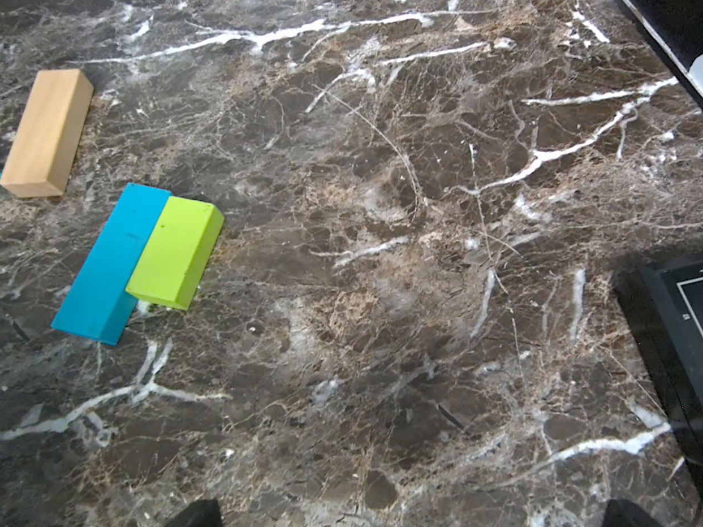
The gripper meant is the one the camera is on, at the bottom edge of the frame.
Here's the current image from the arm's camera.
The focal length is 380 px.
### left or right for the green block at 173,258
Left.

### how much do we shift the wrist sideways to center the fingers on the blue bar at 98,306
17.2 cm to the left.

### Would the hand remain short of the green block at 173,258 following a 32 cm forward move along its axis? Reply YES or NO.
NO.

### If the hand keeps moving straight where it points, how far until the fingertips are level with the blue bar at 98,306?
12.2 cm.

